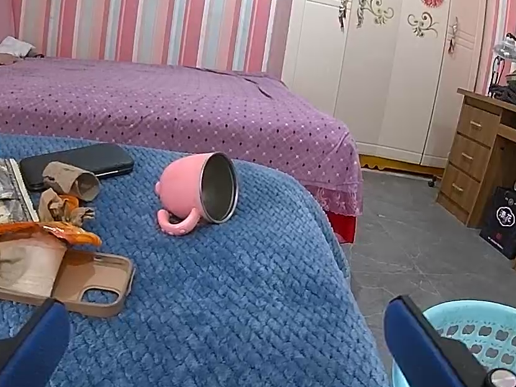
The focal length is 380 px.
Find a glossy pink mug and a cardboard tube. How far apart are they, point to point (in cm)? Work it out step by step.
Glossy pink mug: pixel (199, 199), depth ≈ 39.0 cm
Cardboard tube: pixel (72, 180), depth ≈ 40.0 cm
Difference across the image ≈ 14.4 cm
Depth difference = 40.0 - 39.0 = 1.0 cm
Distance = sqrt(difference across the image^2 + depth difference^2) = sqrt(14.4^2 + 1.0^2) = 14.4 cm
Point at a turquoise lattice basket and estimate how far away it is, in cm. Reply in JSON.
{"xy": [503, 338], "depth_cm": 30.9}
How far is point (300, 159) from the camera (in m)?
1.15
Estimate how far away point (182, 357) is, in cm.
23.8
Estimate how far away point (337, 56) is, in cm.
239.2
